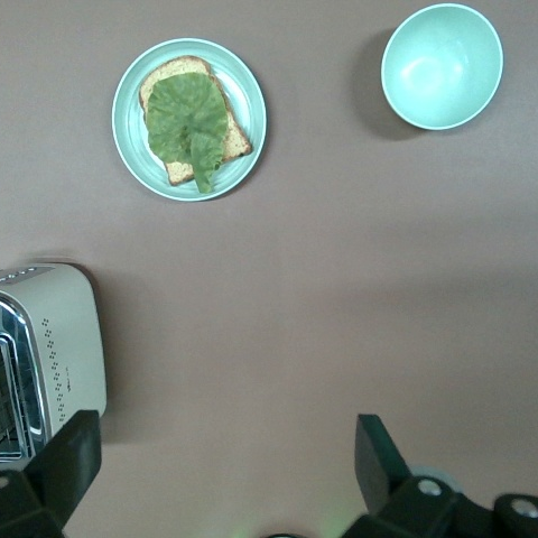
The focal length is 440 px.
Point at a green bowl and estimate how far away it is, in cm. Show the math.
Pixel: (443, 61)
Edges: (381, 66), (502, 66)
Apparent span = 502 - 381 = 121 px
True span ≈ 13.5 cm
Depth = focal length × true span / apparent span = 440 × 13.5 / 121 = 49.1 cm
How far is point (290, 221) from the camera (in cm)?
59.1
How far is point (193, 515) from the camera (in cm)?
69.8
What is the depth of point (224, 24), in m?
0.55
